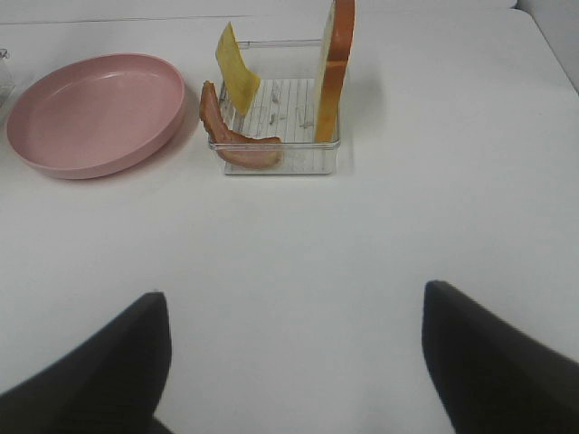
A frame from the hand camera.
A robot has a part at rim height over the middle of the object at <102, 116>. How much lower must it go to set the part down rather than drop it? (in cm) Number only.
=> 2
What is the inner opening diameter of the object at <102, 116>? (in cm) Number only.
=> 19
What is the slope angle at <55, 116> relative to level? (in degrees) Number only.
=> 3
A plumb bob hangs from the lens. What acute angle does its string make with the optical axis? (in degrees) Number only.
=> 37
